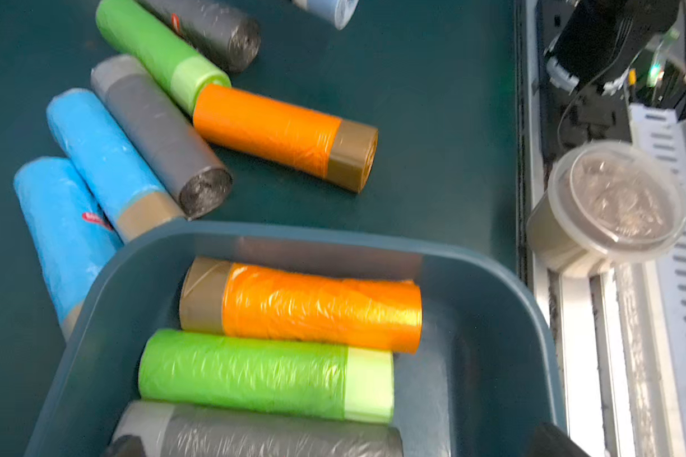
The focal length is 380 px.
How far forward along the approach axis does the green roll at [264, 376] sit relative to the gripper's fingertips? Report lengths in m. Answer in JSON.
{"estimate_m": 0.092}

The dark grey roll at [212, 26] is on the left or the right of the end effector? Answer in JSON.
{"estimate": "left"}

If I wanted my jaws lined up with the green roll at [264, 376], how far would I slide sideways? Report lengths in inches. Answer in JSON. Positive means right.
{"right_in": -1.4}

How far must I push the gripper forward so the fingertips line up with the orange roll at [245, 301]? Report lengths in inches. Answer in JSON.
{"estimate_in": 4.8}

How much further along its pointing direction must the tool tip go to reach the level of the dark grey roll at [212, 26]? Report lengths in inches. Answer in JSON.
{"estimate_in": 12.3}

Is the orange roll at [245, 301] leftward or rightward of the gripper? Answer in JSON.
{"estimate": "left"}

